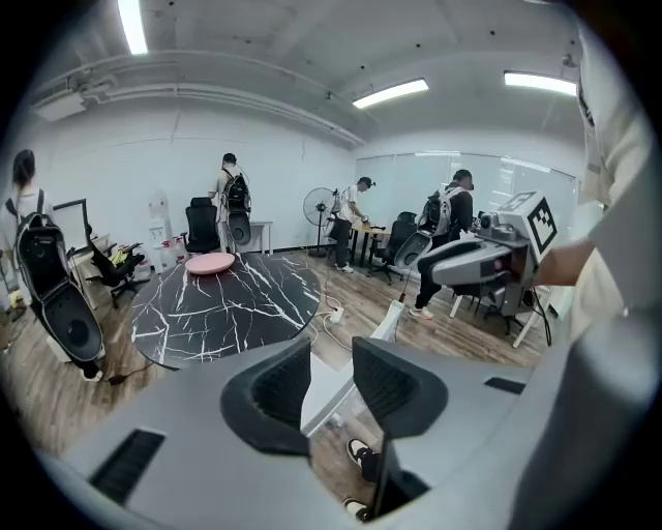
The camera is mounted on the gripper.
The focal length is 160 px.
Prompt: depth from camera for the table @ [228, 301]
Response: approx. 47cm

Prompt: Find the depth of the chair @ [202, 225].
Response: approx. 200cm

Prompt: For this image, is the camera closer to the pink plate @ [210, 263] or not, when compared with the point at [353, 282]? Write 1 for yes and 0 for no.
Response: 1

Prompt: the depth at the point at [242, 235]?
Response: approx. 182cm

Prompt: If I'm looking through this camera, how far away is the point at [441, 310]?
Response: approx. 177cm

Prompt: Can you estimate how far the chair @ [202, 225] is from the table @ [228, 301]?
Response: approx. 240cm

